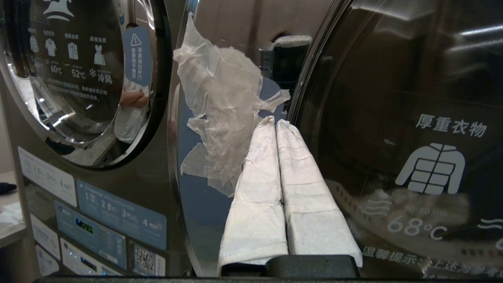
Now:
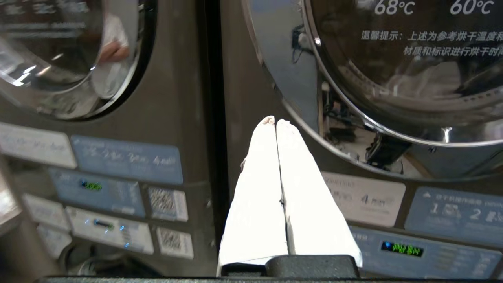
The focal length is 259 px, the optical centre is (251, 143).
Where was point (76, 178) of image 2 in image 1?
[74, 215]
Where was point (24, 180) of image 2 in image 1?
[33, 202]
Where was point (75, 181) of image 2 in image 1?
[73, 218]
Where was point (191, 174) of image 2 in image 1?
[174, 243]
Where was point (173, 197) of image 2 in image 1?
[155, 260]
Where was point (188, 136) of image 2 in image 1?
[176, 209]
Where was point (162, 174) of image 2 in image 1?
[148, 236]
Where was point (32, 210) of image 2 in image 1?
[34, 230]
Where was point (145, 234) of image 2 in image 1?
out of view
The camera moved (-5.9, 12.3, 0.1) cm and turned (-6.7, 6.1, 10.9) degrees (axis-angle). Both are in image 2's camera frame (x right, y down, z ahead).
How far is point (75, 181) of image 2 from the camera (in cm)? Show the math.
Match in image 1: (73, 218)
Lens distortion: small
Without the rotation = (73, 218) rotated by (6.7, -6.1, -10.9) degrees = (53, 227)
Disparity in y = 227 - 181 = 46 px
Pixels from centre = 227 - 143 = 84 px
Depth = (focal length · move down - pixels from centre · move ahead) / disparity = (259 · 12.3 - 84 · 0.1) / 46 = (3185.7 - 8.4) / 46 = 3177.3 / 46 = 69.1 cm
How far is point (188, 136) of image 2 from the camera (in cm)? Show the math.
Match in image 1: (176, 209)
Lens distortion: small
Without the rotation = (176, 209) rotated by (6.7, -6.1, -10.9) degrees = (159, 195)
Disparity in y = 195 - 136 = 59 px
Pixels from centre = 195 - 143 = 52 px
Depth = (focal length · move down - pixels from centre · move ahead) / disparity = (259 · 12.3 - 52 · 0.1) / 59 = (3185.7 - 5.2) / 59 = 3180.5 / 59 = 53.9 cm
